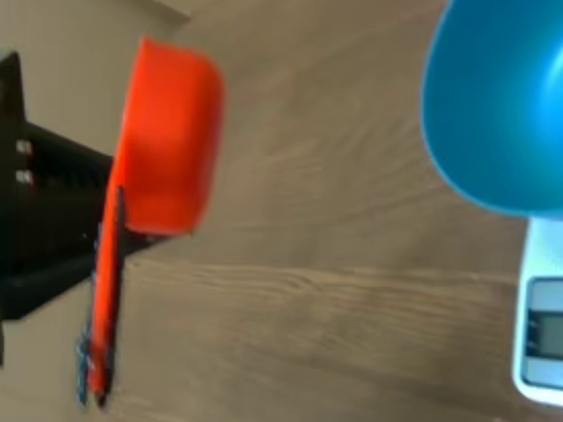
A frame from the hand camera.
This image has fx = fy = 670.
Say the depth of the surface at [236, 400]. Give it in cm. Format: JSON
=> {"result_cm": 57.7}
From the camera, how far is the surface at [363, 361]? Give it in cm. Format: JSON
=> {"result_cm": 47.0}
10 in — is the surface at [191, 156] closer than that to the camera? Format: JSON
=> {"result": true}
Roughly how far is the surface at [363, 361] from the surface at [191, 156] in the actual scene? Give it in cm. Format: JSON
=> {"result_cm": 31.0}
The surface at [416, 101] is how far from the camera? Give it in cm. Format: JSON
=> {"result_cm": 52.0}
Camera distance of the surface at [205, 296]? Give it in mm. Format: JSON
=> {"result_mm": 683}
